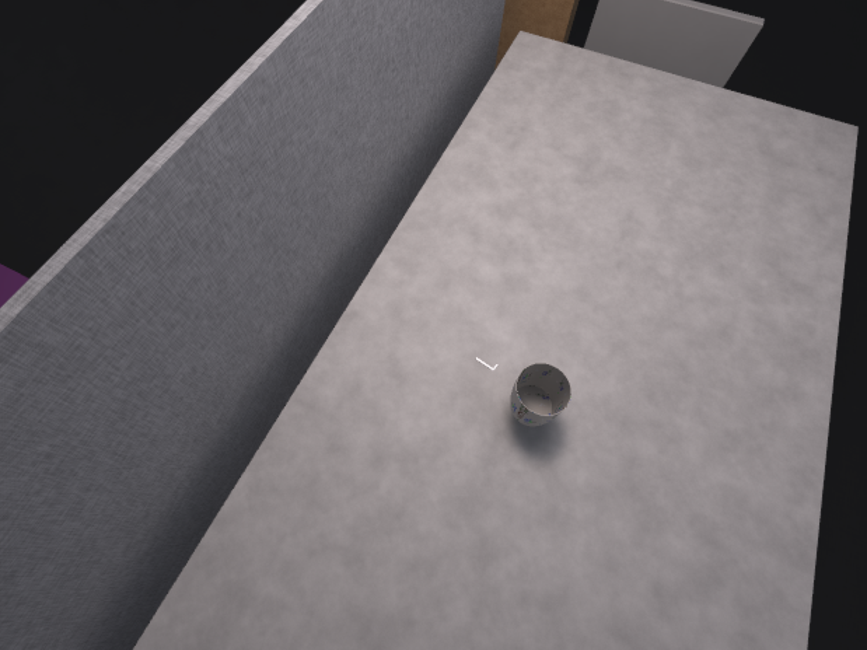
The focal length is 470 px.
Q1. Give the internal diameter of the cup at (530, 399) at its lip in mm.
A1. 96 mm.

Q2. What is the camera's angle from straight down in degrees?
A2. 26°.

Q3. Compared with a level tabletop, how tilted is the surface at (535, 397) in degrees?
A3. 1°.

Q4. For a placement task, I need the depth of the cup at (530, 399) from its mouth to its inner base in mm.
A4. 107 mm.

